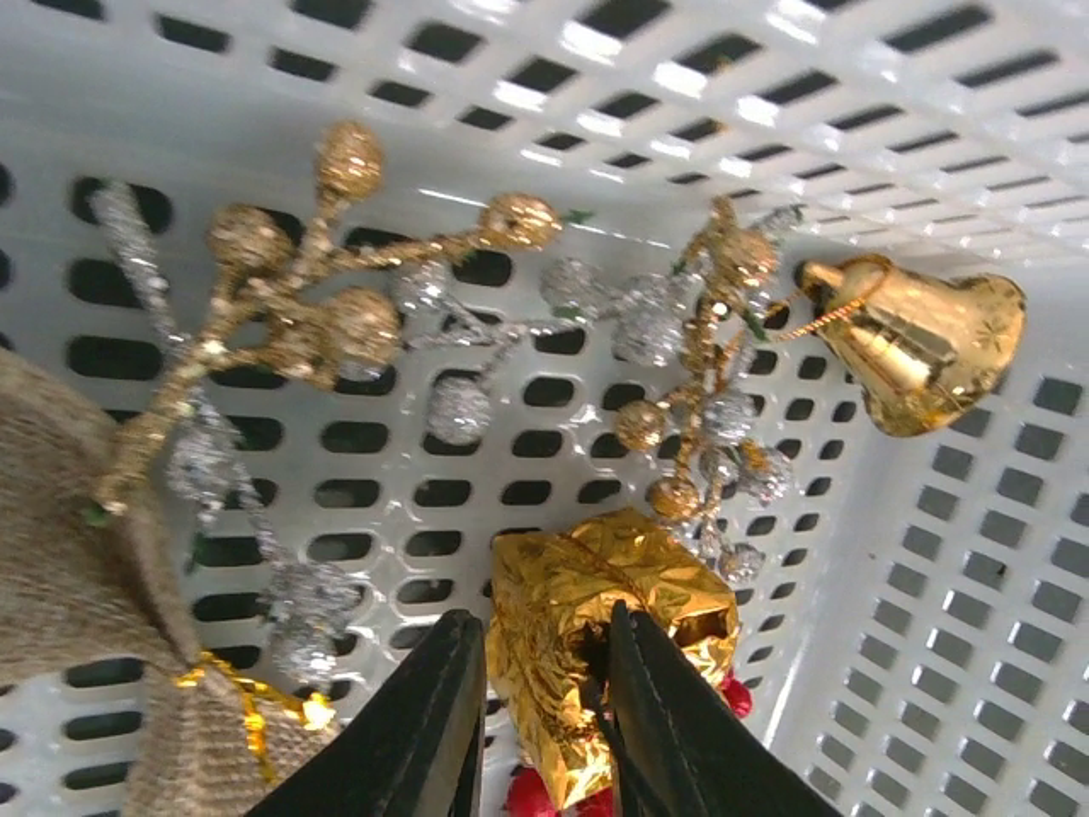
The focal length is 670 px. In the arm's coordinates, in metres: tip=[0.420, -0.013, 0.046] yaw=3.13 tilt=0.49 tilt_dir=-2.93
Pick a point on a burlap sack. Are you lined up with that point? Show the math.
Burlap sack: pixel (89, 594)
Where the gripper would land: (551, 645)
Offset right in the picture: about -0.055 m
Offset up in the picture: about 0.015 m
Picture right, in the arm's axes = (cos(yaw), sin(yaw)) = (cos(3.13), sin(3.13)) = (-1.000, 0.012)
Picture up, in the arm's axes = (-sin(yaw), cos(yaw)) = (-0.012, -1.000)
Move = offset right * picture right + offset up * picture up = -0.055 * (-1.000, 0.012) + 0.015 * (-0.012, -1.000) = (0.055, -0.016) m
Target = tip + move = (0.420, -0.013) + (0.055, -0.016) = (0.475, -0.029) m
Distance to move = sqrt(0.055^2 + (-0.016)^2) = 0.057 m
Lined up (within 0.02 m)? 0.057 >= 0.02, so no
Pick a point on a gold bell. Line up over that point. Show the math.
Gold bell: pixel (928, 344)
Where the gripper would land: (551, 645)
Offset right in the picture: about 0.080 m
Offset up in the picture: about 0.034 m
Picture right, in the arm's axes = (cos(yaw), sin(yaw)) = (cos(3.13), sin(3.13)) = (-1.000, 0.012)
Picture up, in the arm's axes = (-sin(yaw), cos(yaw)) = (-0.012, -1.000)
Move = offset right * picture right + offset up * picture up = 0.080 * (-1.000, 0.012) + 0.034 * (-0.012, -1.000) = (-0.080, -0.033) m
Target = tip + move = (0.420, -0.013) + (-0.080, -0.033) = (0.340, -0.046) m
Distance to move = sqrt((-0.080)^2 + (-0.033)^2) = 0.087 m
Lined up to begin with (within 0.02 m)? 0.087 >= 0.02, so no
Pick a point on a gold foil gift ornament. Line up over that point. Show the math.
Gold foil gift ornament: pixel (557, 582)
Where the gripper would land: (551, 645)
Offset right in the picture: about 0.004 m
Offset up in the picture: about 0.006 m
Picture right, in the arm's axes = (cos(yaw), sin(yaw)) = (cos(3.13), sin(3.13)) = (-1.000, 0.012)
Picture up, in the arm's axes = (-sin(yaw), cos(yaw)) = (-0.012, -1.000)
Move = offset right * picture right + offset up * picture up = 0.004 * (-1.000, 0.012) + 0.006 * (-0.012, -1.000) = (-0.004, -0.006) m
Target = tip + move = (0.420, -0.013) + (-0.004, -0.006) = (0.416, -0.019) m
Distance to move = sqrt((-0.004)^2 + (-0.006)^2) = 0.007 m
Lined up to begin with (within 0.02 m)? 0.007 < 0.02, so yes
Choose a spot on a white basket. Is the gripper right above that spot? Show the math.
White basket: pixel (912, 662)
Where the gripper would land: (551, 645)
Offset right in the picture: about 0.103 m
Offset up in the picture: about -0.049 m
Picture right, in the arm's axes = (cos(yaw), sin(yaw)) = (cos(3.13), sin(3.13)) = (-1.000, 0.012)
Picture up, in the arm's axes = (-sin(yaw), cos(yaw)) = (-0.012, -1.000)
Move = offset right * picture right + offset up * picture up = 0.103 * (-1.000, 0.012) + (-0.049) * (-0.012, -1.000) = (-0.102, 0.050) m
Target = tip + move = (0.420, -0.013) + (-0.102, 0.050) = (0.318, 0.037) m
Distance to move = sqrt((-0.102)^2 + 0.050^2) = 0.114 m
Lined up (within 0.02 m)? 0.114 >= 0.02, so no
